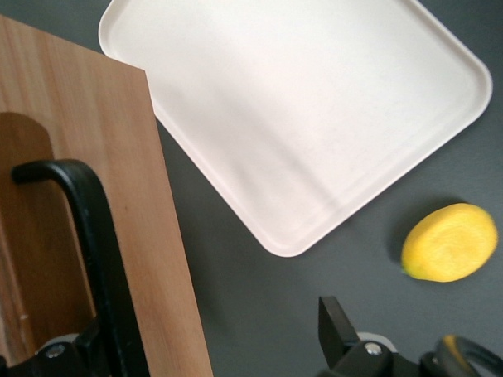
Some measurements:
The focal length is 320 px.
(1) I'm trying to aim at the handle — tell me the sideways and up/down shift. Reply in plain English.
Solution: Move the gripper 3.9cm left and 4.5cm up.
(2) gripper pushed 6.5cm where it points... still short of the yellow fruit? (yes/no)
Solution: Yes.
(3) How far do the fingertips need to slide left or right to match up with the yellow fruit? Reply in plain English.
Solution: Probably 19.6cm right.
